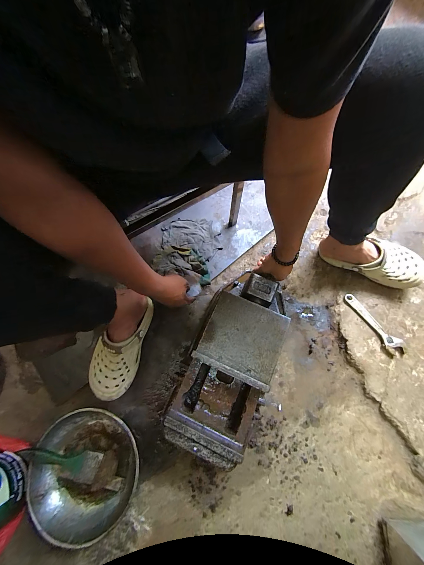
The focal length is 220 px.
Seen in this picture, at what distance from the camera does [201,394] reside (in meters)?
0.516

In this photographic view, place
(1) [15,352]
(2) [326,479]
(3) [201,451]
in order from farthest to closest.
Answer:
(1) [15,352]
(2) [326,479]
(3) [201,451]

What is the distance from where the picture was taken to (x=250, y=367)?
485 mm

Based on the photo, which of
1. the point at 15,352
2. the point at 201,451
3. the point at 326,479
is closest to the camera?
the point at 201,451

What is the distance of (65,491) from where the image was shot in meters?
0.539

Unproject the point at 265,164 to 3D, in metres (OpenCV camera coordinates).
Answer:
(0.073, -0.162, 0.300)

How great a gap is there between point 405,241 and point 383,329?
1.022ft

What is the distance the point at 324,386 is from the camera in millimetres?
586

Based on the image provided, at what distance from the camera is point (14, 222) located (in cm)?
22.1

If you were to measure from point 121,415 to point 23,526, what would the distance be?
363 mm

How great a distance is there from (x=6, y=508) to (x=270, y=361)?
2.216 ft

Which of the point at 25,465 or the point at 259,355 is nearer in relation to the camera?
the point at 259,355

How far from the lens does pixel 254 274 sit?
0.541 metres

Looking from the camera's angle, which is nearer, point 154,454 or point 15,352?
point 154,454

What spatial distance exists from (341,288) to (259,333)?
330mm

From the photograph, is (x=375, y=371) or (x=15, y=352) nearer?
(x=375, y=371)

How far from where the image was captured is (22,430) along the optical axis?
603 millimetres

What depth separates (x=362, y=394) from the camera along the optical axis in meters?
0.573

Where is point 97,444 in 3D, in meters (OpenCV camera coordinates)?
(-0.296, 0.420, 0.565)

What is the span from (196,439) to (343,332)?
46.7 cm

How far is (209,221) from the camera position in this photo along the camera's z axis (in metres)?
0.712

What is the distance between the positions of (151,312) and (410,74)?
621 mm

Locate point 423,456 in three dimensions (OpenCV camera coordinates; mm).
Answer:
(511, 420, 527)
